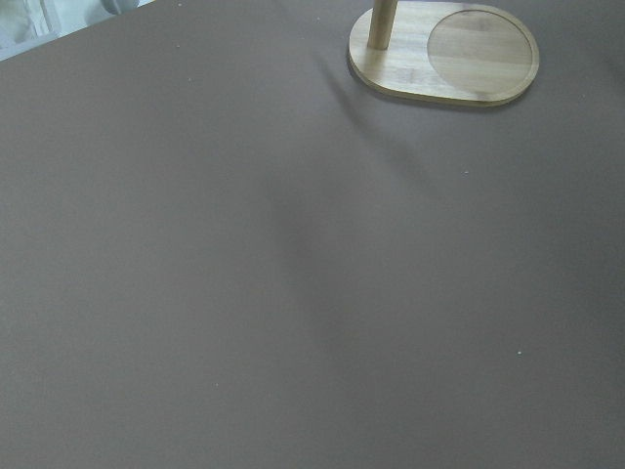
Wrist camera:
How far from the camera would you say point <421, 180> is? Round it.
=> The camera is 19 in from point <421, 180>.
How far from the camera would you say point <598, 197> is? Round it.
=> The camera is 19 in from point <598, 197>.
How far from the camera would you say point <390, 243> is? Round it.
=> The camera is 18 in from point <390, 243>.
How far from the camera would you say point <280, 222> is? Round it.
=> The camera is 18 in from point <280, 222>.
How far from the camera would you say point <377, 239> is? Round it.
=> The camera is 18 in from point <377, 239>.
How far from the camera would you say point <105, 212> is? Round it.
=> The camera is 19 in from point <105, 212>.
